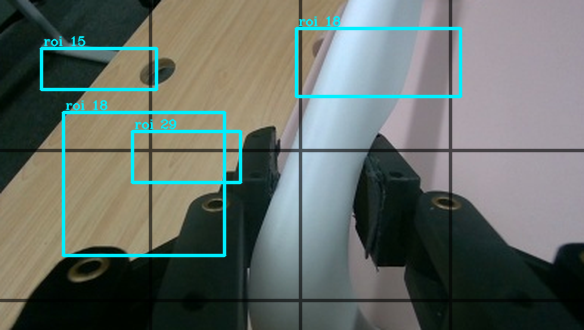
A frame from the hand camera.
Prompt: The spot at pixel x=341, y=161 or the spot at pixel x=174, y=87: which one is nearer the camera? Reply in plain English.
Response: In the comparison between the spot at pixel x=341, y=161 and the spot at pixel x=174, y=87, the closer to the camera is the spot at pixel x=341, y=161.

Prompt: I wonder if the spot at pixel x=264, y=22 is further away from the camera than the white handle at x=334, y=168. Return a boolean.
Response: true

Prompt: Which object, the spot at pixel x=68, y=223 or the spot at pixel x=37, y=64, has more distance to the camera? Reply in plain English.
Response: Of the spot at pixel x=68, y=223 and the spot at pixel x=37, y=64, the one sitting further away is the spot at pixel x=37, y=64.

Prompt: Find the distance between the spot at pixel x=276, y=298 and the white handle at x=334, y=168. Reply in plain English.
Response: A string stretched from the spot at pixel x=276, y=298 to the white handle at x=334, y=168 would measure 3.7 cm.

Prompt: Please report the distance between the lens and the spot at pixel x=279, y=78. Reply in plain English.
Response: From the lens, the spot at pixel x=279, y=78 is about 38.4 cm away.

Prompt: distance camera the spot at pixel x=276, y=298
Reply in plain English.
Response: The depth at the spot at pixel x=276, y=298 is 7.9 cm.

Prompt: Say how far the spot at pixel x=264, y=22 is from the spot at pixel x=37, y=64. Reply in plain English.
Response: The distance of the spot at pixel x=264, y=22 from the spot at pixel x=37, y=64 is about 166.5 cm.

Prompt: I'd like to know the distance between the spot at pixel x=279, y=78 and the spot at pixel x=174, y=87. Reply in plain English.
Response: In the real scene, the spot at pixel x=279, y=78 and the spot at pixel x=174, y=87 are separated by 13.5 cm, point to point.

